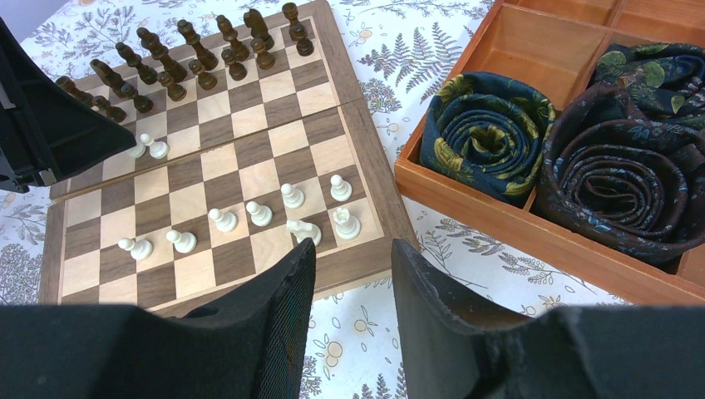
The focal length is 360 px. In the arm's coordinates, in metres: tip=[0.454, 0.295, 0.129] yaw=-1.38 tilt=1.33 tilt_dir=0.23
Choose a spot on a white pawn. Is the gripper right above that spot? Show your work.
White pawn: at (140, 248)
Going straight down, the gripper lands at: (383, 302)
Offset right in the image ~ -0.182 m
Offset up in the image ~ 0.040 m
Image right, in the arm's axes = (cos(yaw), sin(yaw)) = (cos(-1.38), sin(-1.38)) = (0.190, -0.982)
Image up, in the arm's axes = (-sin(yaw), cos(yaw)) = (0.982, 0.190)
Move = offset right * image right + offset up * image up = -0.182 * (0.190, -0.982) + 0.040 * (0.982, 0.190) = (0.005, 0.186) m
Goal = tip + move = (0.454, 0.295) + (0.005, 0.186) = (0.459, 0.481) m
Length of the move = sqrt(0.005**2 + 0.186**2) = 0.186 m
Lined up (within 0.02 m)? 0.186 >= 0.02, so no
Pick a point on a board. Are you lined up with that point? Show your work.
Board: at (322, 145)
Going straight down, the gripper lands at: (383, 302)
Offset right in the image ~ -0.042 m
Offset up in the image ~ 0.121 m
Image right, in the arm's axes = (cos(yaw), sin(yaw)) = (cos(-1.38), sin(-1.38)) = (0.190, -0.982)
Image up, in the arm's axes = (-sin(yaw), cos(yaw)) = (0.982, 0.190)
Move = offset right * image right + offset up * image up = -0.042 * (0.190, -0.982) + 0.121 * (0.982, 0.190) = (0.111, 0.064) m
Goal = tip + move = (0.454, 0.295) + (0.111, 0.064) = (0.565, 0.359) m
Length of the move = sqrt(0.111**2 + 0.064**2) = 0.128 m
Lined up (within 0.02 m)? 0.128 >= 0.02, so no
